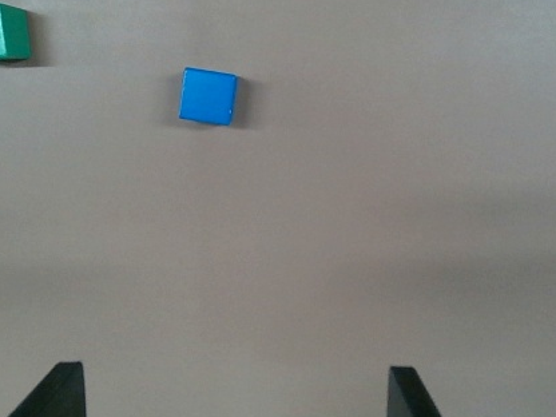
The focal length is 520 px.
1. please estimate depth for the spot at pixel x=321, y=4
0.521 metres.
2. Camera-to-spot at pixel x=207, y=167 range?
0.559 metres.
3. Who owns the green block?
I can't tell from the photo who owns it.
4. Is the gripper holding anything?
No, the gripper is open and isn't holding or touching anything.
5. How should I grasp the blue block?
Align the jaws with two opposite sides.
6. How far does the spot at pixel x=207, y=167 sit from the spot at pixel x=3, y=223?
0.240 metres.
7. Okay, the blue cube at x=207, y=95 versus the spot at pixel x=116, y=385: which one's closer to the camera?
The blue cube at x=207, y=95.
